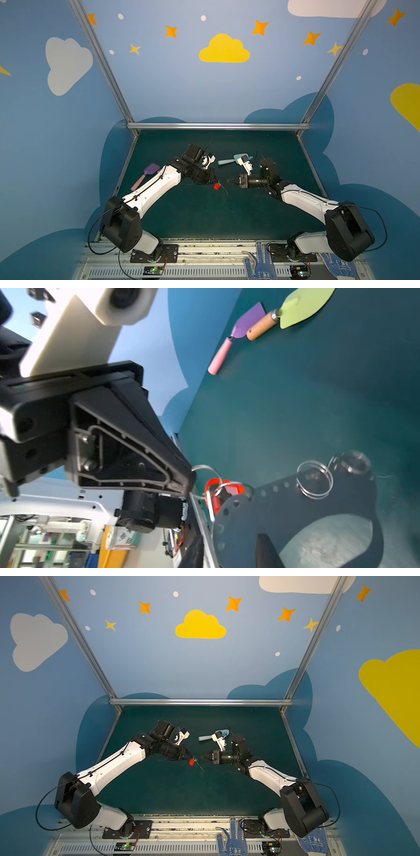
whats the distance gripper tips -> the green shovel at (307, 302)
~366 mm

